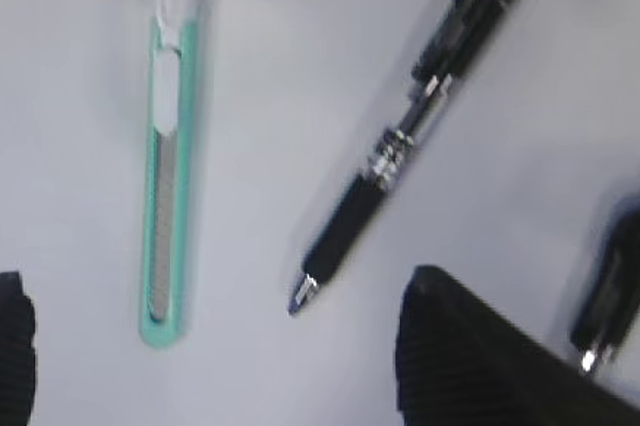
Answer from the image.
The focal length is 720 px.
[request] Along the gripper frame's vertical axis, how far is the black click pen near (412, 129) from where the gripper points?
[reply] 2 cm down
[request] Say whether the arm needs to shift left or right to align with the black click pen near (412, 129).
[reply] right
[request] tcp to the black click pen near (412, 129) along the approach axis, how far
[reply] 11 cm
